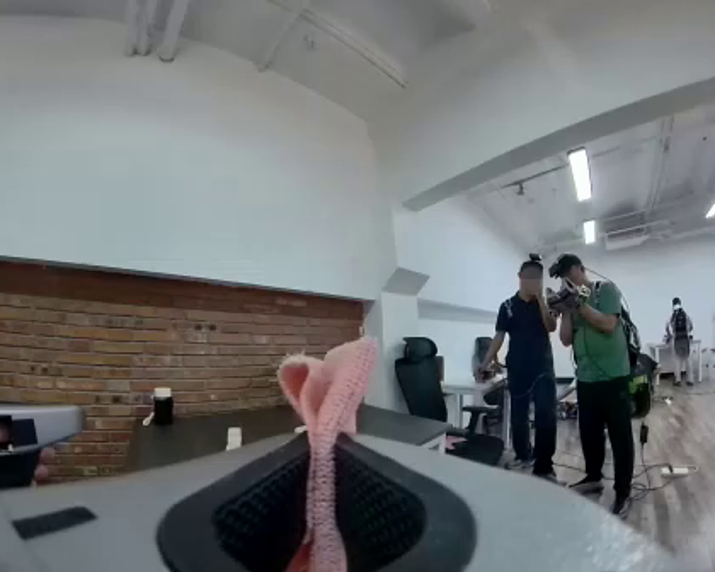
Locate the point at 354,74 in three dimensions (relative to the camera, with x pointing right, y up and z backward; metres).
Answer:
(0.023, 1.675, -1.732)

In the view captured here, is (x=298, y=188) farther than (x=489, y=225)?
No

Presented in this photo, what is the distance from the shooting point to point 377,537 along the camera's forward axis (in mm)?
63

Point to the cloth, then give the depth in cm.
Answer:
(327, 414), 9.8 cm

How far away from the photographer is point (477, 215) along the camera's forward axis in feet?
11.995

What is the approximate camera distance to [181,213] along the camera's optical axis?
1.030 meters

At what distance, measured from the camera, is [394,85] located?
1.867 m

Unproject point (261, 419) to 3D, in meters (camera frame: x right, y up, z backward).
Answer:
(-0.443, -0.629, -1.051)

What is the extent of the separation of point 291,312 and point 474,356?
2606 mm

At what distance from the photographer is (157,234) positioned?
0.942 m

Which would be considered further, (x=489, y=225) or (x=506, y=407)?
(x=489, y=225)

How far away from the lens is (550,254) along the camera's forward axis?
5.138m

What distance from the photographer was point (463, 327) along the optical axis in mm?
3049

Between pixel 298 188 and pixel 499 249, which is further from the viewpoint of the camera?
pixel 499 249

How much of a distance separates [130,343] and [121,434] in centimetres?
43.6

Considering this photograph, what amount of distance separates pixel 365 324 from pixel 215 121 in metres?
1.654

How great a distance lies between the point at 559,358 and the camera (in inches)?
134.21

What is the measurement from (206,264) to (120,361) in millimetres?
616
